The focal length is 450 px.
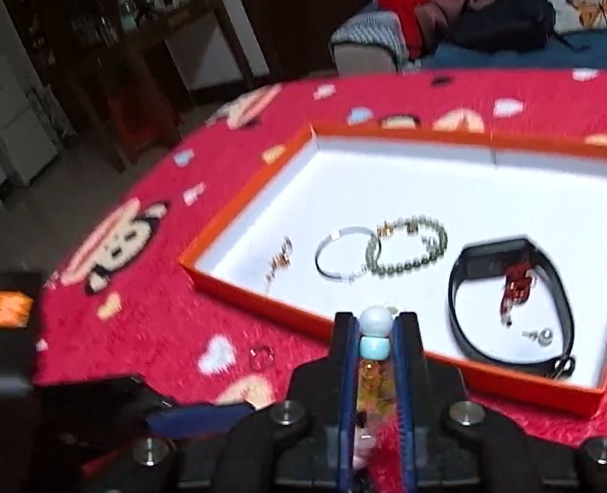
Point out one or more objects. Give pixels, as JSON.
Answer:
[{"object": "colourful bead bracelet", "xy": [375, 369]}]

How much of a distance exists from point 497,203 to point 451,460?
0.845 ft

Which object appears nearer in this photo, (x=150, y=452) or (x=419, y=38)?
(x=150, y=452)

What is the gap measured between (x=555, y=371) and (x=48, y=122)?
15.912 ft

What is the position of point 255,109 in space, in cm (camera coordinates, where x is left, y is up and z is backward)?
(7.3, 19.5, -61.7)

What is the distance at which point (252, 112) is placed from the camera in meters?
0.617

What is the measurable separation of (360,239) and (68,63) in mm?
4580

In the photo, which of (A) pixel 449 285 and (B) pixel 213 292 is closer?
(A) pixel 449 285

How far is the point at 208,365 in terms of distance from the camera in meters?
0.293

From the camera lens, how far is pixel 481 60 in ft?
4.020

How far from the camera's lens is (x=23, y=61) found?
3.693 metres

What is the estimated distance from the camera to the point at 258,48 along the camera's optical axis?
8.345ft

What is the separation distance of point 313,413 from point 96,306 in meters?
0.377

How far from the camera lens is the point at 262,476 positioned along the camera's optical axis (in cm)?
6.8

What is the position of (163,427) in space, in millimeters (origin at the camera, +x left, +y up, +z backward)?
(73, -91, -204)

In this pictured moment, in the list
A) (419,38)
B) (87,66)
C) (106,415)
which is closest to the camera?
(106,415)

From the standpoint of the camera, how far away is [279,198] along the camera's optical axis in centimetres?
40.5

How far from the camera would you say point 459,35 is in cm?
127.5
